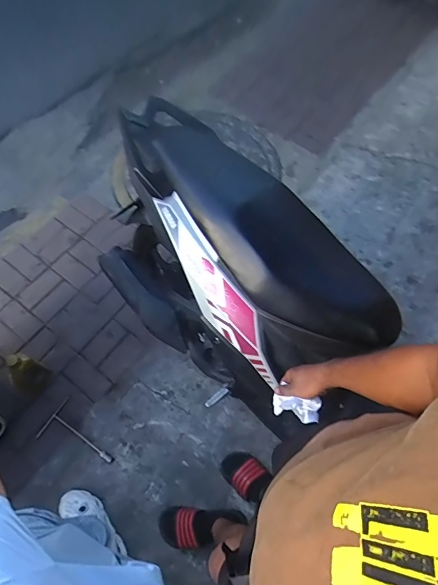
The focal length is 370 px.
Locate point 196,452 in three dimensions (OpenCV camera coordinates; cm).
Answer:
(-8.0, 57.2, 133.0)

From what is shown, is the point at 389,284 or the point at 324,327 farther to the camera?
the point at 389,284

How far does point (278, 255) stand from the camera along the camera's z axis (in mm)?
1025

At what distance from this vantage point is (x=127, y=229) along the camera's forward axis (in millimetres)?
1771

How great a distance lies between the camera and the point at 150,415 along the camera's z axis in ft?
4.634

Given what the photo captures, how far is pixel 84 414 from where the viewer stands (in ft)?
4.687

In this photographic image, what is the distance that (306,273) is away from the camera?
3.412 ft

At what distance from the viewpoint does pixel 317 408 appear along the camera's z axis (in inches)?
27.51

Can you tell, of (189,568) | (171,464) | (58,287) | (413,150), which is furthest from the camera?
(413,150)

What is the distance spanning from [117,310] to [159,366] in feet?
1.032

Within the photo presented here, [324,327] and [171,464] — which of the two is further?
[171,464]

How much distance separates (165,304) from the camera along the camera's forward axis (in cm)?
121.8

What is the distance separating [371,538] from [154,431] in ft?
4.035

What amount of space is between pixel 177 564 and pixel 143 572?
0.308 m

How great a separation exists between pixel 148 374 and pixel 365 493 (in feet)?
4.206

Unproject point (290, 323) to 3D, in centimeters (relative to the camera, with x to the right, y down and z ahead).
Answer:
(16.6, 7.1, 85.7)

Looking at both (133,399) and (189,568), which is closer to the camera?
(189,568)

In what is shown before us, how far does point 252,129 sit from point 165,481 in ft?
5.911

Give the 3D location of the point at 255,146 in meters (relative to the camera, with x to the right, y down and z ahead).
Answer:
(0.195, -0.792, 2.015)

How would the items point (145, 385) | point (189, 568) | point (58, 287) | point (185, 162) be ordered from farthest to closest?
point (58, 287) > point (145, 385) > point (189, 568) > point (185, 162)

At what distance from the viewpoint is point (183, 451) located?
4.396ft

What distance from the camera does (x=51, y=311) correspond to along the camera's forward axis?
1.618 m

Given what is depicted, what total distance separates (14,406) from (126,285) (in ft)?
2.245
